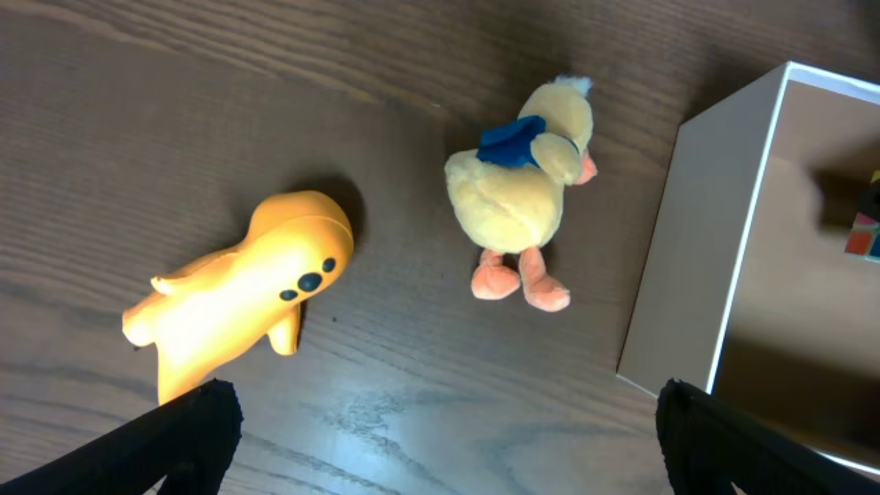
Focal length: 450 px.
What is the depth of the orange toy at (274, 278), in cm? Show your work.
Actual size: about 13.0 cm
Edge pixels: (158, 360), (350, 226)
Size in pixels = sqrt((350 - 158)^2 + (360 - 226)^2) = 234 px
Depth = focal length * actual size / size in pixels = 450 * 13.0 / 234 = 25.0 cm
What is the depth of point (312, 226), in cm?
25.1
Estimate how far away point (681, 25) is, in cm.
32.6
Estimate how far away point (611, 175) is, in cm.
31.8
